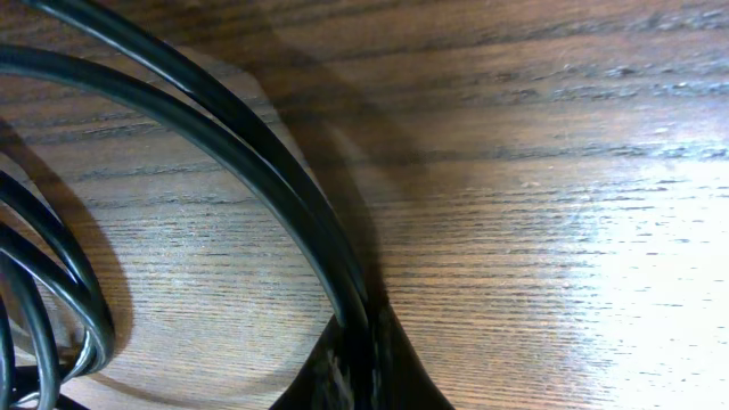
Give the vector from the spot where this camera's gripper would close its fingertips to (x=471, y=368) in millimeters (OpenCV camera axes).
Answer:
(30, 10, 4)

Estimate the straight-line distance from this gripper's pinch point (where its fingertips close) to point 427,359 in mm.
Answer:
21

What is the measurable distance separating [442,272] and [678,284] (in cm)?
4.7

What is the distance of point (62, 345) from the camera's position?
14.7cm

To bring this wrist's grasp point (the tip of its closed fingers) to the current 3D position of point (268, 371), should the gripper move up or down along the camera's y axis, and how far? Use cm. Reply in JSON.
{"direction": "down", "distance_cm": 2.1}

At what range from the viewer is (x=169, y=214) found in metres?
0.10

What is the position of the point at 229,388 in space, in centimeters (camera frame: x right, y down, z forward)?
(-4.8, 6.8, 13.4)

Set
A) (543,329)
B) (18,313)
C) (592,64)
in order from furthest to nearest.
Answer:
1. (18,313)
2. (543,329)
3. (592,64)

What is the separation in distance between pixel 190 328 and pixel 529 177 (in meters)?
0.11

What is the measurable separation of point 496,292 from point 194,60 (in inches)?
3.32

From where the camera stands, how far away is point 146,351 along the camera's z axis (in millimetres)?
136

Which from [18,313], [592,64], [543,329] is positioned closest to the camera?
[592,64]

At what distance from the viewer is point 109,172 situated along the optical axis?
0.10 m

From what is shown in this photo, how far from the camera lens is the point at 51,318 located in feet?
0.46

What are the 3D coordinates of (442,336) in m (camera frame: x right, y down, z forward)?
(0.021, 0.035, 0.096)

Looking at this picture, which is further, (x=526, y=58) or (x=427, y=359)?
(x=427, y=359)

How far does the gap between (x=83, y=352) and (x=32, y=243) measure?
0.05 meters

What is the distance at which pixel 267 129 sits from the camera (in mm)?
76

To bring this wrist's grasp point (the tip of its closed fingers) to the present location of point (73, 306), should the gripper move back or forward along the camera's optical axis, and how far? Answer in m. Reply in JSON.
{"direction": "forward", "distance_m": 0.026}

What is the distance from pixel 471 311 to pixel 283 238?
0.05 meters

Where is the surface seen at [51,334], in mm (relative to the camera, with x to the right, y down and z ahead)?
(-114, 48, 135)

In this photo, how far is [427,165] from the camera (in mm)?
76

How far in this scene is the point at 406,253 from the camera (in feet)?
0.28

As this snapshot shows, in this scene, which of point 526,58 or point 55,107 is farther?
point 55,107

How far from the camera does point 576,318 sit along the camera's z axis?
8.4cm

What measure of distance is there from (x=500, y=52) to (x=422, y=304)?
60 mm

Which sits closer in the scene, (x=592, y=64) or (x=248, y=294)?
(x=592, y=64)
